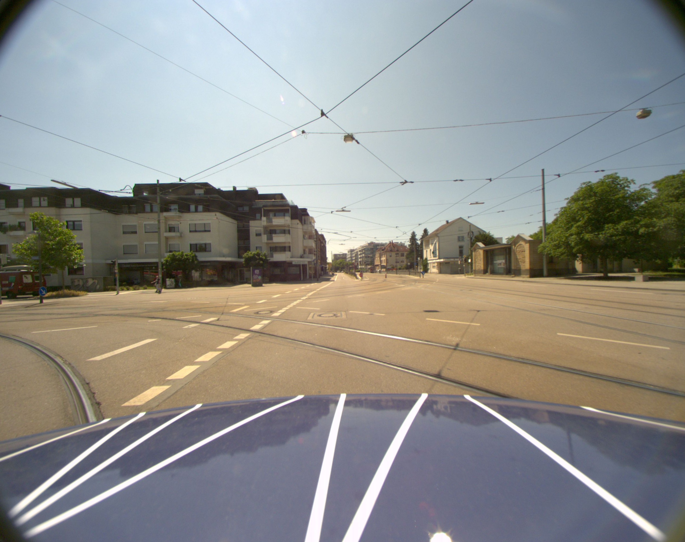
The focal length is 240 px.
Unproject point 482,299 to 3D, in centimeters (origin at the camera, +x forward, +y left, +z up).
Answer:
(1279, -739, -137)

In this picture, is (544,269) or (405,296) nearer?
(405,296)

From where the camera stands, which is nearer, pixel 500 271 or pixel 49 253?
pixel 49 253

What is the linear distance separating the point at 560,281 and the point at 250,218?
4089cm

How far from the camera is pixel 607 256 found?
2053 cm

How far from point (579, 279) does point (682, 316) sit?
73.2 feet

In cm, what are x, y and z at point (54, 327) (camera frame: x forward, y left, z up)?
(845, 1017, -187)

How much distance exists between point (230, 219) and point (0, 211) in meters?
25.8

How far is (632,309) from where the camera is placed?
9.03 metres

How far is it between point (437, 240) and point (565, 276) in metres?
34.7

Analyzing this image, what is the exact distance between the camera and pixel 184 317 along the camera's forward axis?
31.7 feet

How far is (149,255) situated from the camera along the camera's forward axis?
3282cm

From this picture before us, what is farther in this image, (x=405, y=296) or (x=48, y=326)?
(x=405, y=296)

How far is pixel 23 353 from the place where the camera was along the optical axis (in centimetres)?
557

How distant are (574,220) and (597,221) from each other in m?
1.62

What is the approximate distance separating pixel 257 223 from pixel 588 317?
130 feet

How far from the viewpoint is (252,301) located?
1433 centimetres

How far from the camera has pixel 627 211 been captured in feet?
66.1

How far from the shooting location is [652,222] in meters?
21.5

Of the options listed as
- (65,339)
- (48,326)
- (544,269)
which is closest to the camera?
(65,339)

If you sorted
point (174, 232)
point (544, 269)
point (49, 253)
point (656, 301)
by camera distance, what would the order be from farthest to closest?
point (174, 232) → point (544, 269) → point (49, 253) → point (656, 301)

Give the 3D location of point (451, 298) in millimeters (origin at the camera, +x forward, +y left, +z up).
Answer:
(13306, -5940, -1396)

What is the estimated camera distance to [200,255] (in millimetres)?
33457
